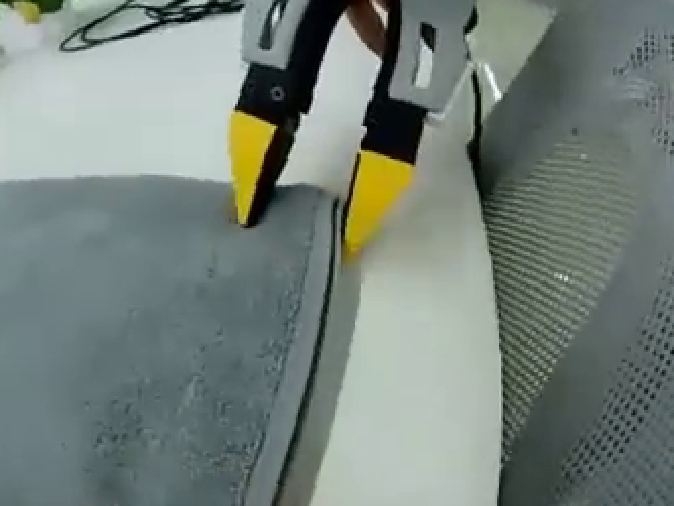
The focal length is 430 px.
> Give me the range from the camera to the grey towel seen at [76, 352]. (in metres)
0.136 metres
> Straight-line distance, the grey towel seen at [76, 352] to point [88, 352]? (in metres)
0.005 metres
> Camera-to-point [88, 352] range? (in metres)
0.136 metres
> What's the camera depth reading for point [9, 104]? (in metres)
0.345 metres
